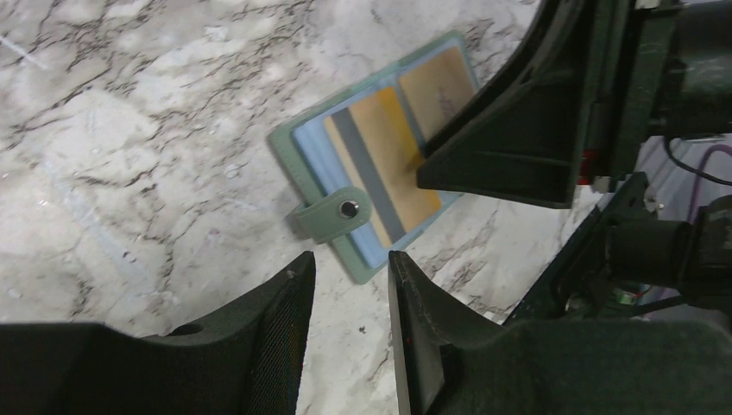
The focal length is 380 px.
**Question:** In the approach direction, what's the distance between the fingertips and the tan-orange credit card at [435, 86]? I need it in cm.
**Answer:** 13.9 centimeters

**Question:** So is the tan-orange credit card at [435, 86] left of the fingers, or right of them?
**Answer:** right

